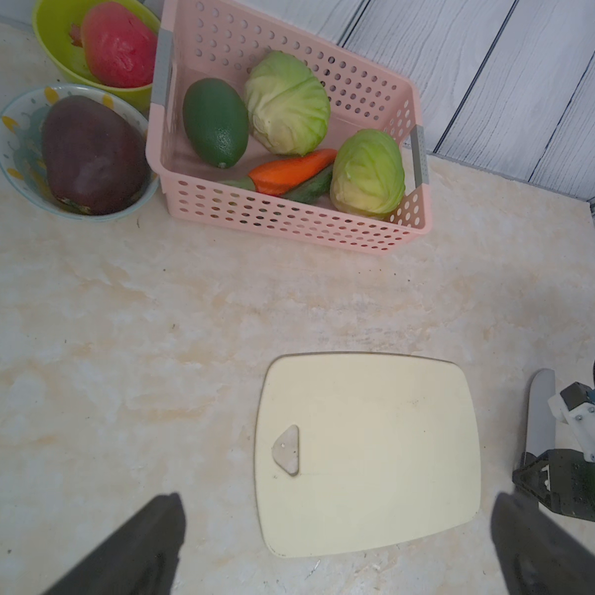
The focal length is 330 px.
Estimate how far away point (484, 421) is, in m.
0.456
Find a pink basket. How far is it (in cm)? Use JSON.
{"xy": [215, 38], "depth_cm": 37.1}
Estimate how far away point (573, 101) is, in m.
0.513
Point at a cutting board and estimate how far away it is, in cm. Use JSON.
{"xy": [368, 469], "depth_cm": 37.2}
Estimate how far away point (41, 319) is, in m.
0.288
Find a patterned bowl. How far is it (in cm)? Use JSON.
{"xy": [17, 135], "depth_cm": 27.6}
